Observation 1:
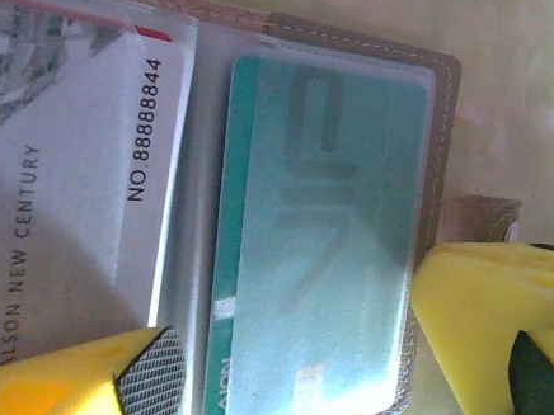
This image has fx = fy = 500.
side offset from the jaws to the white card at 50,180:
46 mm left
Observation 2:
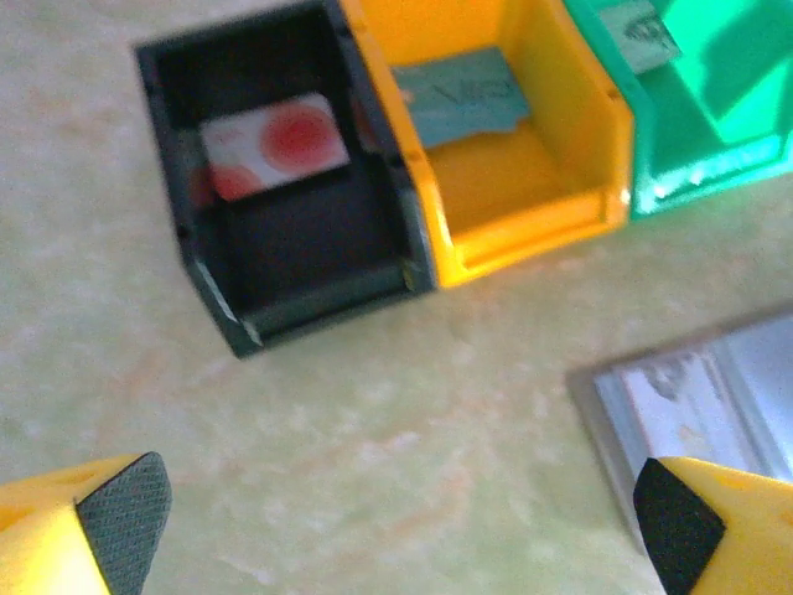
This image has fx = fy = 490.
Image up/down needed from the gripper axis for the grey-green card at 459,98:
Up
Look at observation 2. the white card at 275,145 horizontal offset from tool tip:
87 mm left
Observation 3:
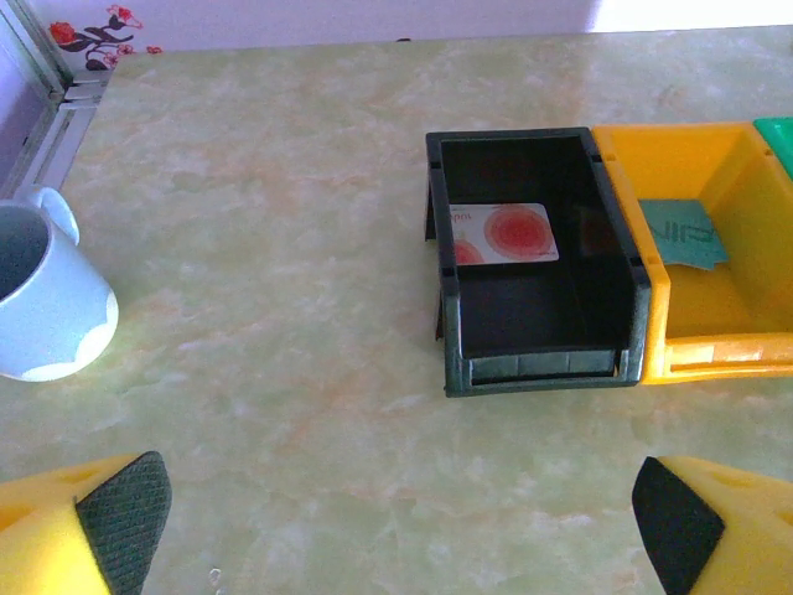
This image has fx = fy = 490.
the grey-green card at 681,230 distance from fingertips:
372 mm
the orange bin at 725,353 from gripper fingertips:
283 mm
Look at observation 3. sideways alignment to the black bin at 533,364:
78 mm right
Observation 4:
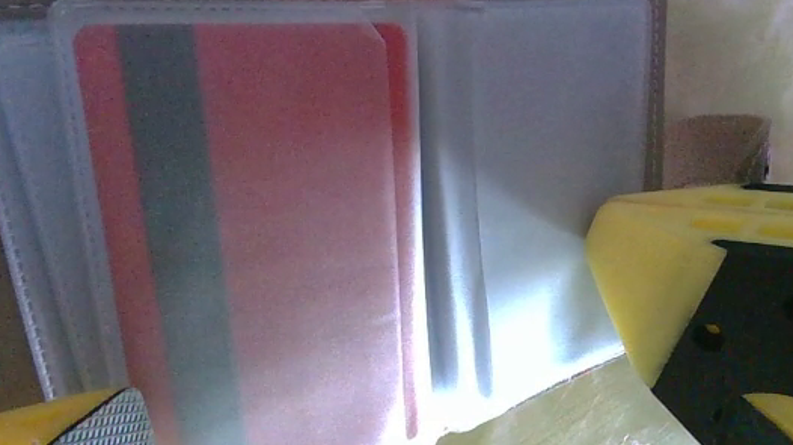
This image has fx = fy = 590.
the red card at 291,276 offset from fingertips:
26 mm left, 8 mm up and 18 mm forward
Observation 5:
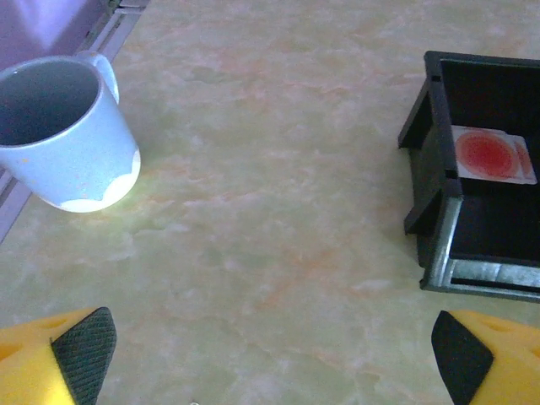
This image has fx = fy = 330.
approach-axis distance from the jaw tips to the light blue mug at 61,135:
126 mm
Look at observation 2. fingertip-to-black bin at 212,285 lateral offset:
95 mm left
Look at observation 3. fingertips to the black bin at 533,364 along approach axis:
169 mm
